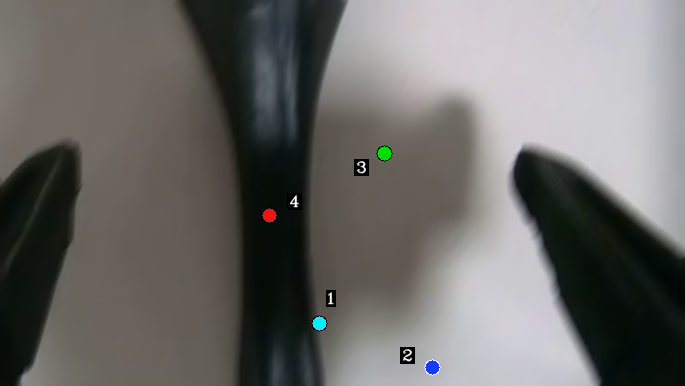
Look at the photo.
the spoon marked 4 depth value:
0.14 m
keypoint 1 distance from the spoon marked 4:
0.04 m
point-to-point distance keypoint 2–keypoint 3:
0.06 m
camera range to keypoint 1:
0.17 m
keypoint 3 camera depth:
0.17 m
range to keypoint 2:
0.18 m
